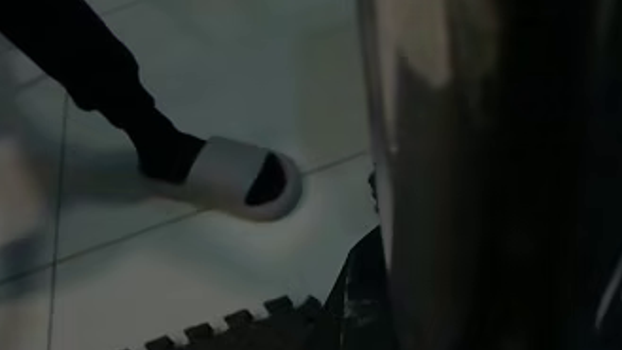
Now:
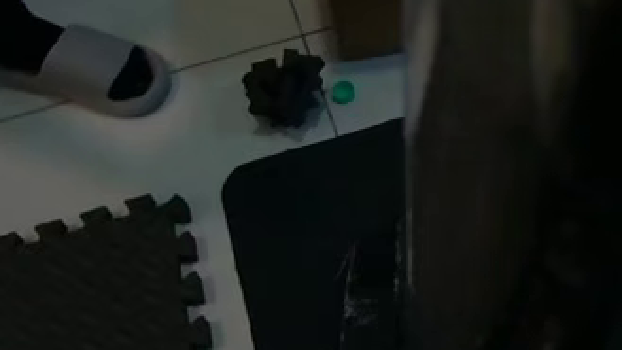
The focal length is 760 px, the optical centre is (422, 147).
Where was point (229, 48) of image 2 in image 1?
[353, 148]
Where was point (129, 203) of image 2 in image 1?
[268, 305]
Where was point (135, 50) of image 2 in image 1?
[269, 156]
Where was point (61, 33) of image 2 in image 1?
[203, 145]
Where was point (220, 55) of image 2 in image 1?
[345, 156]
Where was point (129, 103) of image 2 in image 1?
[264, 207]
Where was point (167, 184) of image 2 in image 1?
[302, 285]
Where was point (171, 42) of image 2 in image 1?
[300, 147]
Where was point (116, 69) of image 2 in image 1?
[252, 175]
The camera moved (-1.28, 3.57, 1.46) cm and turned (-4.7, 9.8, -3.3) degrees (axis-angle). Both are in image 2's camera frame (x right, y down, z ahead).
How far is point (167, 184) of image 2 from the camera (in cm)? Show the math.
Match in image 1: (302, 285)
Lens distortion: small
Corrected for the turn = (302, 285) rotated by (4.7, -9.8, 3.3) degrees = (160, 215)
Parallax in y = 215 − 184 = 31 px
Pixels from centre = 215 − 147 = 68 px
Depth = (focal length × move down − pixels from centre × move ahead) ÷ parallax = (760 × 3.57 − 68 × 1.46) ÷ 31 = (2713.2 − 99.28) ÷ 31 = 2613.92 ÷ 31 = 84.3 cm
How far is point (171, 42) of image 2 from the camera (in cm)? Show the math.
Match in image 1: (300, 147)
Lens distortion: small
Corrected for the turn = (300, 147) rotated by (4.7, -9.8, 3.3) degrees = (163, 72)
Parallax in y = 72 − 42 = 30 px
Pixels from centre = 72 − 147 = -75 px
Depth = (focal length × move down − pixels from centre × move ahead) ÷ parallax = (760 × 3.57 − (-75) × 1.46) ÷ 30 = (2713.2 − (-109.5)) ÷ 30 = 2822.7 ÷ 30 = 94.1 cm
